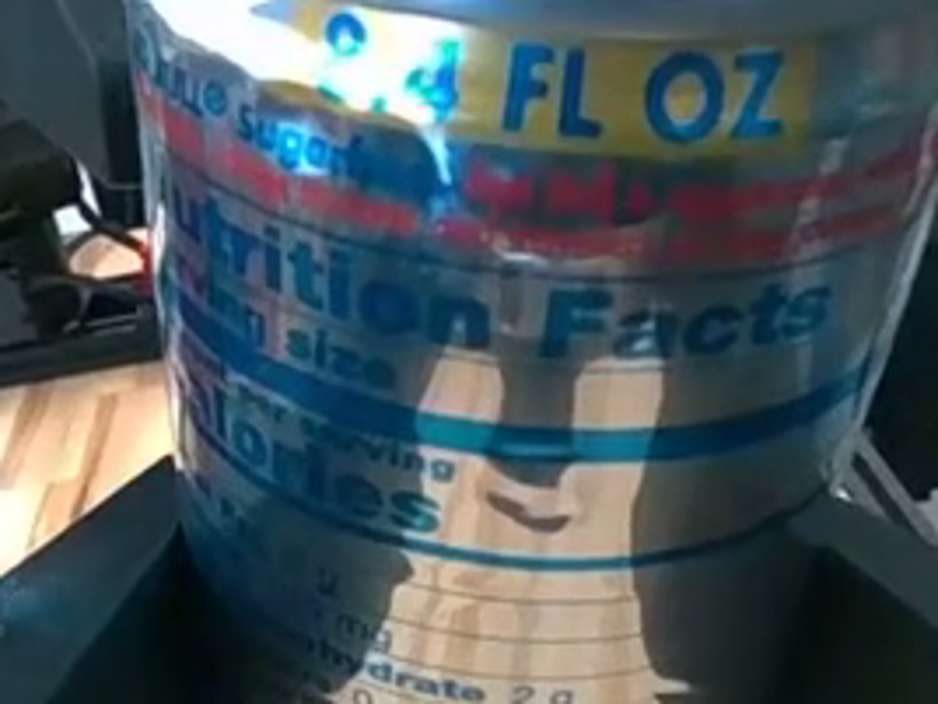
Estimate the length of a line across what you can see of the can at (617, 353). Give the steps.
Actual size: about 4.6 cm
Edge pixels: (169, 353), (883, 353)
Apparent size = 883 - 169 = 714 px
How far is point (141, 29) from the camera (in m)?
0.07
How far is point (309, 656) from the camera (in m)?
0.08
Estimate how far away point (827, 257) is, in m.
0.06
